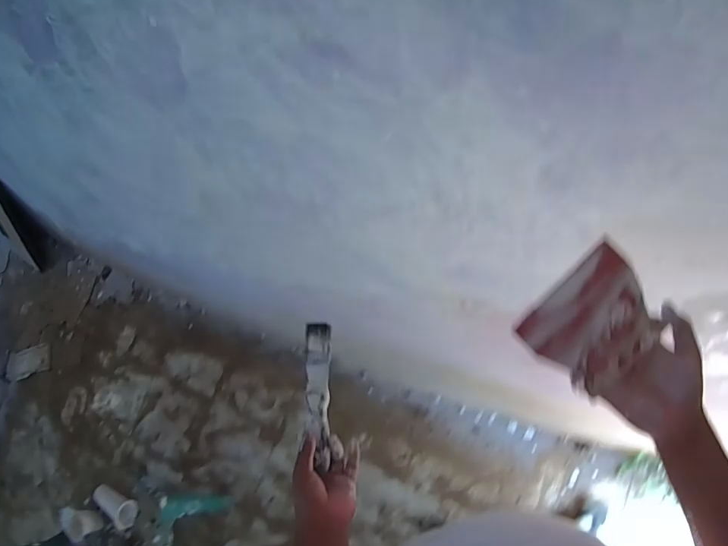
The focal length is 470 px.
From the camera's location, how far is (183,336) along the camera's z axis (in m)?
1.766

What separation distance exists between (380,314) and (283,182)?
43.7 cm

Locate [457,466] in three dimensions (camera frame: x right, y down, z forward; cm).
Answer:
(28.2, 62.0, 138.4)

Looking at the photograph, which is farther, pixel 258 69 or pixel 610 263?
pixel 258 69

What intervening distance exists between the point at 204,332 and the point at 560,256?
1.509 m

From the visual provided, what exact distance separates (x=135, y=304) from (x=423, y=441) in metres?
1.332

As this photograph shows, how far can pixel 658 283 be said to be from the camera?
50.4 centimetres

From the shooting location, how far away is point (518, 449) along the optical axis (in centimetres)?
136.9

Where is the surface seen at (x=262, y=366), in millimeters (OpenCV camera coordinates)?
(-378, 331, 1659)

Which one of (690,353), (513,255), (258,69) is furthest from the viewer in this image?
(513,255)

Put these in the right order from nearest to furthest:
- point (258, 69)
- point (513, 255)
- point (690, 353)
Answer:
point (690, 353) → point (258, 69) → point (513, 255)

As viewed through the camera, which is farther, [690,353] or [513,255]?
[513,255]

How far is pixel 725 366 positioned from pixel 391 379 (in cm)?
103.2

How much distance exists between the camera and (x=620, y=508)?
3.939 ft

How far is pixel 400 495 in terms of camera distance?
1.347 metres

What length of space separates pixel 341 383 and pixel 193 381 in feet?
1.957

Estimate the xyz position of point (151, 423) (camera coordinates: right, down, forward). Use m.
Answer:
(-0.844, 0.548, 1.599)

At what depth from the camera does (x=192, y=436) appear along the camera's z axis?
5.104ft

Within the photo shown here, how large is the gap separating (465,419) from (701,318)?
1.025 m

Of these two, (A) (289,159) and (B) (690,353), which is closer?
(B) (690,353)

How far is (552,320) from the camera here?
15.56 inches

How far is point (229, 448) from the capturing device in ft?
4.955

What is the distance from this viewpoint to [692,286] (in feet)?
1.568
